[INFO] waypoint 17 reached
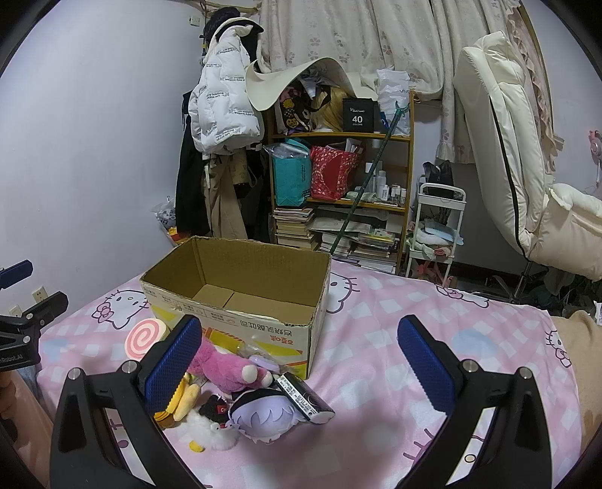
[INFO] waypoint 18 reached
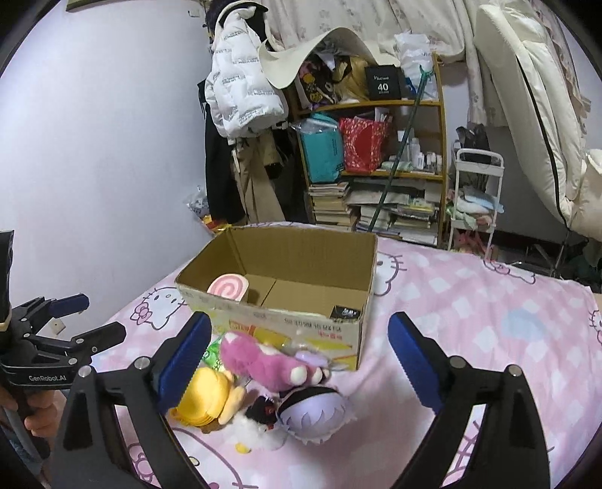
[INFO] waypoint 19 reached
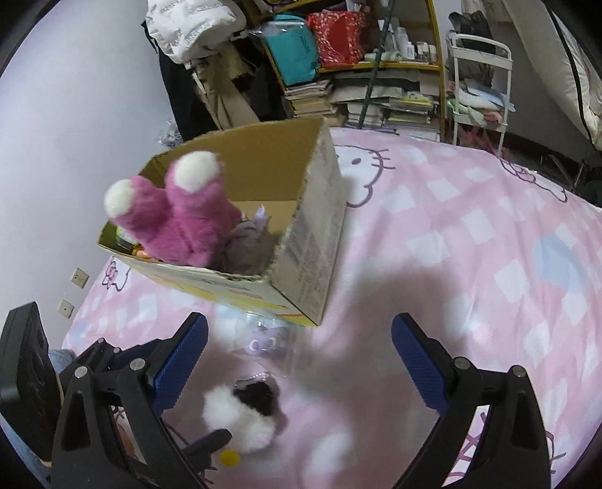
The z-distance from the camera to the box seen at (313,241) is 15.3 centimetres.
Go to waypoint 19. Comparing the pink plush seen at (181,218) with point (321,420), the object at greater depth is point (321,420).
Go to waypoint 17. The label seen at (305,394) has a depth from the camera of 20.5 centimetres.
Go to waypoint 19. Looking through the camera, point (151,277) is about 23.0 centimetres away.
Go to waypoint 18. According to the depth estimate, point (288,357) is 20.5 centimetres from the camera.
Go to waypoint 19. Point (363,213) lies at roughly 24.4 centimetres from the camera.
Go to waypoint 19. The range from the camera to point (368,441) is 12.5 centimetres.
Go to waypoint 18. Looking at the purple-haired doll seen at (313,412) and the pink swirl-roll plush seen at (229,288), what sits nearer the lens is the purple-haired doll.
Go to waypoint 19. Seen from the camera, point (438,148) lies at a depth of 27.8 centimetres.
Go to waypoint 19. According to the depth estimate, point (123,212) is 8.1 centimetres from the camera.
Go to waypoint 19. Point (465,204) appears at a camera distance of 20.8 centimetres.
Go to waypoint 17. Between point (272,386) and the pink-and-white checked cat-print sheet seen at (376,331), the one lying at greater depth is the pink-and-white checked cat-print sheet seen at (376,331).
